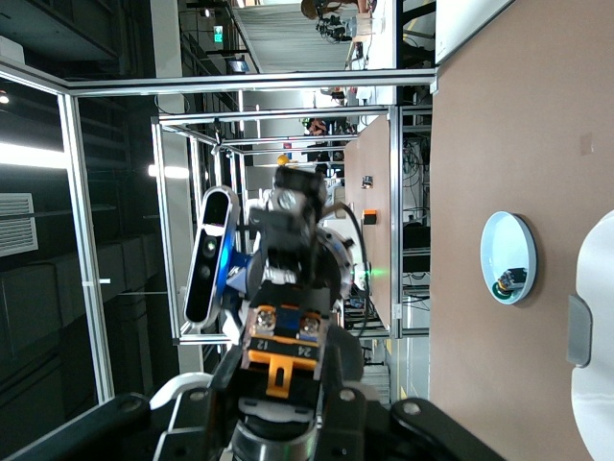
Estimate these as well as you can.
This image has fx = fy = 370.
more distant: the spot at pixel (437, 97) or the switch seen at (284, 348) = spot at pixel (437, 97)
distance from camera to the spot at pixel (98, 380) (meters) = 1.315
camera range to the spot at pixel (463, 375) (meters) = 1.024
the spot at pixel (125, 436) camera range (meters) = 0.101
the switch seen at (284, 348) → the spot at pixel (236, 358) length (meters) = 0.021
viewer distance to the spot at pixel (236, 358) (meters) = 0.143
